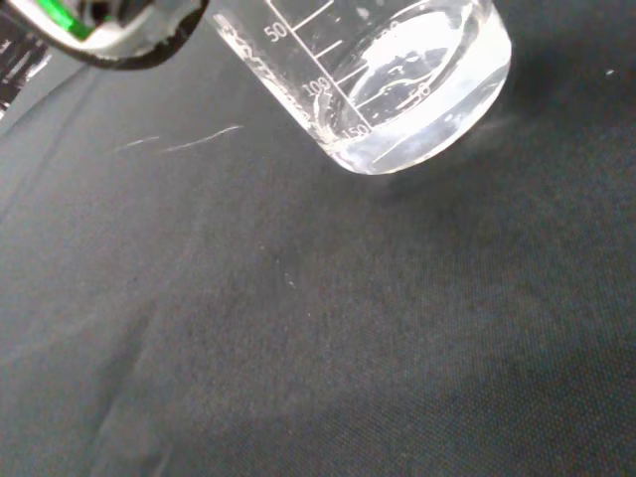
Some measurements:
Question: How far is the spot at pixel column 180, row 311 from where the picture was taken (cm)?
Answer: It's 20.6 centimetres away.

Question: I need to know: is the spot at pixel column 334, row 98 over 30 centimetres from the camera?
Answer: No

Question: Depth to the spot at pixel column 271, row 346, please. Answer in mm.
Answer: Depth: 165 millimetres.

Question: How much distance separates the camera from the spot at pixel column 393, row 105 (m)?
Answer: I'd estimate 0.163 metres.

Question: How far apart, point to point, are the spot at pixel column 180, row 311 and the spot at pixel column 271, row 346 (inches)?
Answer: Looks like 2.1 inches.

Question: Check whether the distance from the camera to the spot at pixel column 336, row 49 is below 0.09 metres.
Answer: No

